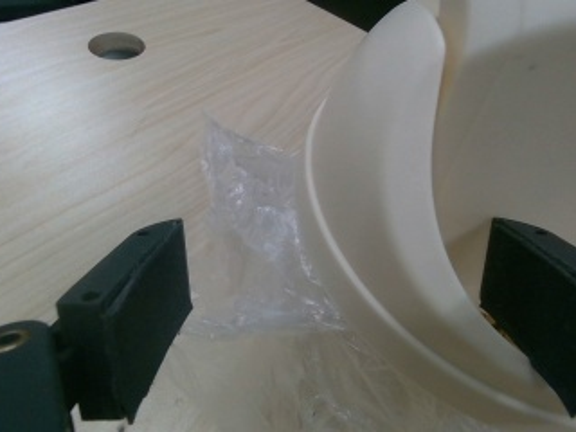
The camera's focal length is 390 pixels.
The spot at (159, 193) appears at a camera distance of 27.1 cm.
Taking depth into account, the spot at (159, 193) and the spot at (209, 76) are 14.8 cm apart.
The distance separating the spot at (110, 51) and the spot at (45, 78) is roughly 6.7 cm.
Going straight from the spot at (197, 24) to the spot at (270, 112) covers 15.9 cm.
